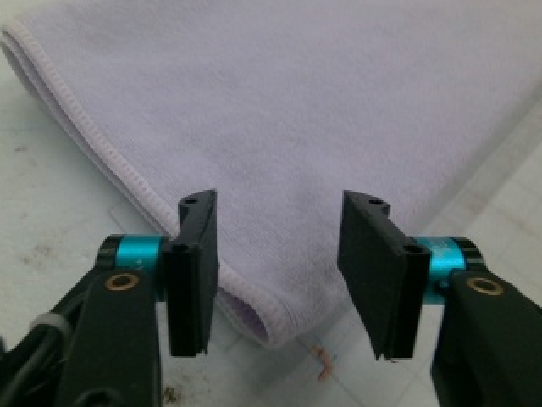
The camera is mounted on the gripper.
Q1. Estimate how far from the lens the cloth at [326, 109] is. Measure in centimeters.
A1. approx. 16.6 cm

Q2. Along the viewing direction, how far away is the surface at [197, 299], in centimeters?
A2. approx. 7.3 cm

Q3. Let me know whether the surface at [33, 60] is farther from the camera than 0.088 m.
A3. yes

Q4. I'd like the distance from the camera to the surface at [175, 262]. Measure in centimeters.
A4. approx. 7.1 cm

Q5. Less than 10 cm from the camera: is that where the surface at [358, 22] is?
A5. no

